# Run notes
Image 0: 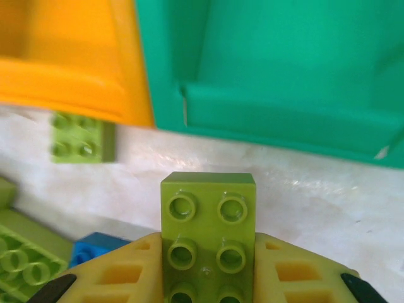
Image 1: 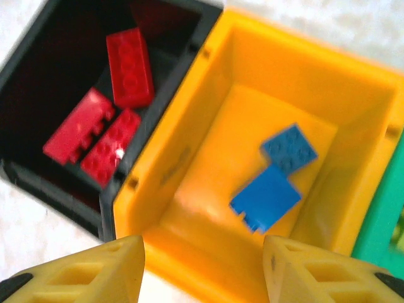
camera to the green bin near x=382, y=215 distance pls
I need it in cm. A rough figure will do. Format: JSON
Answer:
{"answer_cm": 12}
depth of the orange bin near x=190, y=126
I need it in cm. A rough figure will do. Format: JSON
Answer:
{"answer_cm": 17}
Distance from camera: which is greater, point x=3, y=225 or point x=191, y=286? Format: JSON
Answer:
{"answer": "point x=3, y=225"}
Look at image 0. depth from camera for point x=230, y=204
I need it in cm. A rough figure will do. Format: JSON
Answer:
{"answer_cm": 8}
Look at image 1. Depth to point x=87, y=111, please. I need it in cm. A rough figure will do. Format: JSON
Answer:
{"answer_cm": 20}
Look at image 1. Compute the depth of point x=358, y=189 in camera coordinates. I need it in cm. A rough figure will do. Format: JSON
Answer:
{"answer_cm": 13}
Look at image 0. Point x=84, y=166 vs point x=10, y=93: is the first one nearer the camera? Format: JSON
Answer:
{"answer": false}
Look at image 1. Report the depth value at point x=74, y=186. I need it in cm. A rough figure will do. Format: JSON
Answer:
{"answer_cm": 20}
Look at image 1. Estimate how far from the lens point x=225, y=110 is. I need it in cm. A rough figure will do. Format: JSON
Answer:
{"answer_cm": 22}
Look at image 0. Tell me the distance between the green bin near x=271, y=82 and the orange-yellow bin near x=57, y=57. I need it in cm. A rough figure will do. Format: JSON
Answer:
{"answer_cm": 14}
